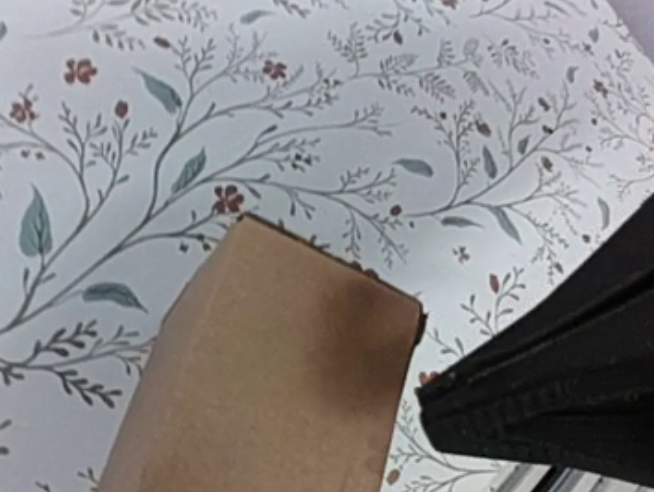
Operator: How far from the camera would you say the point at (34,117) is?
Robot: 259 mm
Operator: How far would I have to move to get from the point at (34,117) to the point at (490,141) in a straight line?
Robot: 270 mm
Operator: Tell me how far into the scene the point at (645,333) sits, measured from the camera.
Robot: 100 mm
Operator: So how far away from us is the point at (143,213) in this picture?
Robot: 266 mm
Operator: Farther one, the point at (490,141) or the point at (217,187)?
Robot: The point at (490,141)
